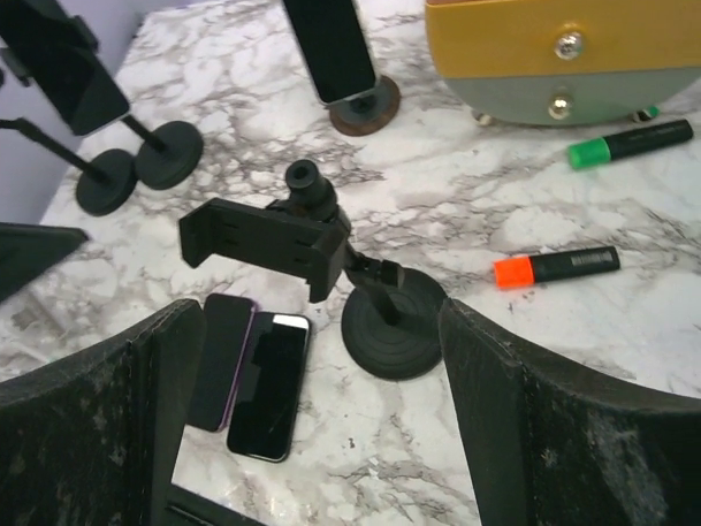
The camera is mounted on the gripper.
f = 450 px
**Question:** Does moving the orange-capped marker at x=531, y=269 rightward, as the camera sees it, eat into the gap between it and the green marker at x=638, y=140?
**Answer:** Yes

**Question:** After exchanging the two side halves of this picture, would the right half contain the orange-capped marker at x=531, y=269?
**Answer:** No

